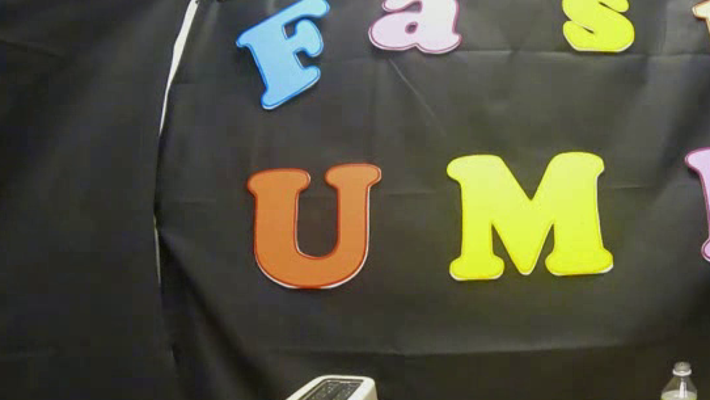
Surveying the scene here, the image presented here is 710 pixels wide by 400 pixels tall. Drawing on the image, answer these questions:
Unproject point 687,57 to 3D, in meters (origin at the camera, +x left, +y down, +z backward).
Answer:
(-0.759, -0.441, -0.732)

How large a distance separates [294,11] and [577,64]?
0.742 meters

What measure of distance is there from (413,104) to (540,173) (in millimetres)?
324

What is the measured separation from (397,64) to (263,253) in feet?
1.832

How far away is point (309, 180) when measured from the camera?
0.918 meters

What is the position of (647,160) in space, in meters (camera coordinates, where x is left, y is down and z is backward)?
(-0.602, -0.114, -0.721)

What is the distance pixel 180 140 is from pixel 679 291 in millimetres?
1225

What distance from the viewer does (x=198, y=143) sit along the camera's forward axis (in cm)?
100.4

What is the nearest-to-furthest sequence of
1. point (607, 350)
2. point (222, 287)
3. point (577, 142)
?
point (607, 350)
point (577, 142)
point (222, 287)

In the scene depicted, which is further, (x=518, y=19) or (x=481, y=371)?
(x=518, y=19)

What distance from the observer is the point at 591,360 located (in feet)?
2.221

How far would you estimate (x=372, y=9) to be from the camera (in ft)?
3.224

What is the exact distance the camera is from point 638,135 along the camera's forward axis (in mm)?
739

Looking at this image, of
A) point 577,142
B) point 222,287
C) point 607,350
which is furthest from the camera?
point 222,287

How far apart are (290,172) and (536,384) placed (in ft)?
2.405

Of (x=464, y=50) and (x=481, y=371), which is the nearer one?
(x=481, y=371)

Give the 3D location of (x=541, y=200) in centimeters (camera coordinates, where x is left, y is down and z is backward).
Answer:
(-37.0, -0.5, -77.6)

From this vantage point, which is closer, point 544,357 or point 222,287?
point 544,357

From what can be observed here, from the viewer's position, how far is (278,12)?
1049 millimetres

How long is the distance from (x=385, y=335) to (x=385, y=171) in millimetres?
385

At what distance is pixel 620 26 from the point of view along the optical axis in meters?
0.801

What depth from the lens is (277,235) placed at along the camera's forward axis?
35.86 inches

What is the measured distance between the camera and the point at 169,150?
1017mm
